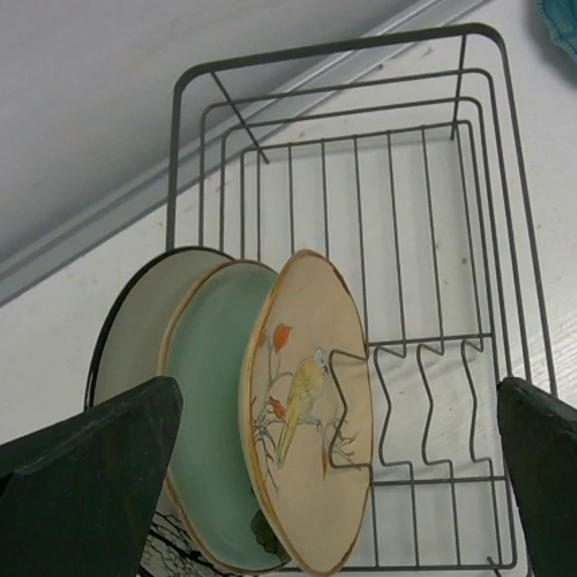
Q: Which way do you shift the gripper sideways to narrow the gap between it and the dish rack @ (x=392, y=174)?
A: right
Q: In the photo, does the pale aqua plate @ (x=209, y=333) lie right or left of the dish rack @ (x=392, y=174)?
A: left
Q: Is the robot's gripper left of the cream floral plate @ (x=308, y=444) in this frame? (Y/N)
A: N
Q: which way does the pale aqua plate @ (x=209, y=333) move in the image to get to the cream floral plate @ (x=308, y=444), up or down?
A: down
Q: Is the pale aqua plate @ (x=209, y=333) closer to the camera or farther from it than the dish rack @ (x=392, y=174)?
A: closer
